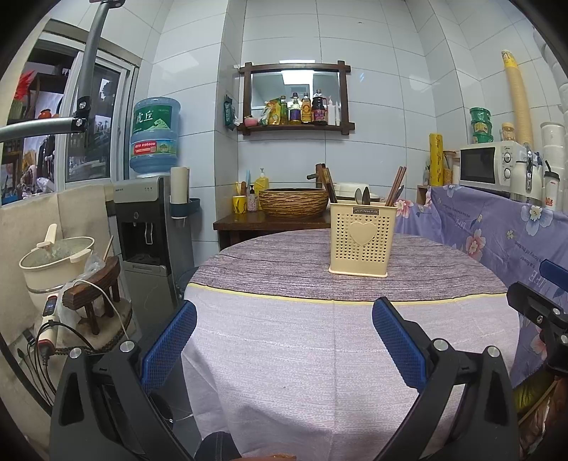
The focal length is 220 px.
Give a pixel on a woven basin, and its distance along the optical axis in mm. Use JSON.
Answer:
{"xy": [293, 202], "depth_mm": 1028}

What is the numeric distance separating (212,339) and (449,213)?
1260 millimetres

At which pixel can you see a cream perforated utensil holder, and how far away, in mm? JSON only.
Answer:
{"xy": [362, 241], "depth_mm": 428}

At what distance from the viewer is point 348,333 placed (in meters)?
0.274

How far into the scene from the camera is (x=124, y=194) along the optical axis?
0.809 metres

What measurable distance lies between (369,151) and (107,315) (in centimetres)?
159.7

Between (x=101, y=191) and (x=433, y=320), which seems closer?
(x=433, y=320)

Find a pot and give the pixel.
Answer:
(57, 259)

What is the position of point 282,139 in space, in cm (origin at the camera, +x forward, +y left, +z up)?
(135.4, 1.2, 65.7)

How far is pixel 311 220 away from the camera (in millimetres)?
1056

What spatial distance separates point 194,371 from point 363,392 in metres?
0.203

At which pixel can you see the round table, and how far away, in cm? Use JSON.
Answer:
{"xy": [284, 337], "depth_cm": 27.5}

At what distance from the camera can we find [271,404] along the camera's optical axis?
16.9 centimetres

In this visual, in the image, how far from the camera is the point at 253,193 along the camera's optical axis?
4.357ft

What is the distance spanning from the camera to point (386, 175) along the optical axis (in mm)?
1351

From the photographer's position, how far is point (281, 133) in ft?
4.405

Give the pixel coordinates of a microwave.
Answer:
(490, 166)

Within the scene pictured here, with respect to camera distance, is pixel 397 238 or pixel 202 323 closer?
pixel 202 323

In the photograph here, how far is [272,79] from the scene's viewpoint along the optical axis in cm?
124.0

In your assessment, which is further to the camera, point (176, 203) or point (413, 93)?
point (413, 93)

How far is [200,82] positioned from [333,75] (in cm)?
89.9

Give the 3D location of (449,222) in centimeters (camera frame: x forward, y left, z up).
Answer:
(94.4, -90.6, 8.4)

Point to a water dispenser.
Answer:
(149, 220)
